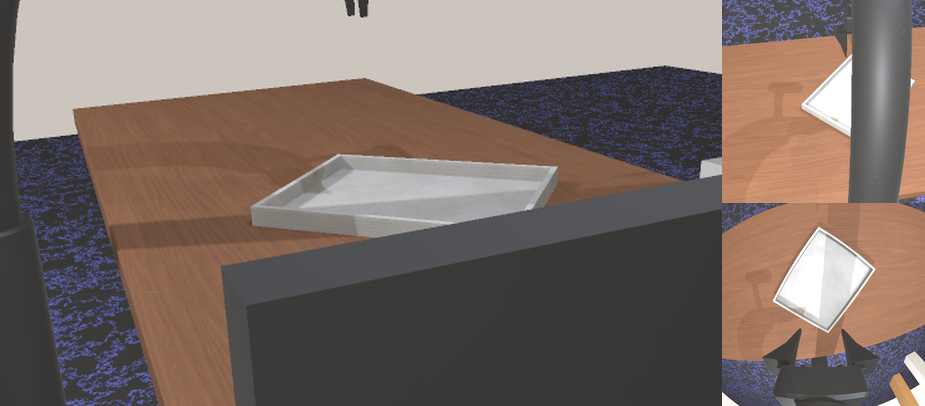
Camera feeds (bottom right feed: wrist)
Q1. Does point column 895, row 364 appear closer to the camera than point column 774, row 285 in this picture?
A1. No.

Q2. Quick one: depth of the tray at column 823, row 281? (Unit: cm) Number only.
A2. 33.5

Q3. Can you tell if point column 777, row 337 is more than 20 cm away from the camera?
A3. Yes.

Q4. What's the depth of point column 857, row 260 in this frame? (Unit: cm) Number only.
A4. 31.9

Q5. how far away is point column 827, row 278 from the camera in this shot
(Unit: cm) Number only.
A5. 33.3

Q6. I'd like the distance from the camera to point column 870, row 235. (Unit: cm) Number only.
A6. 29.6

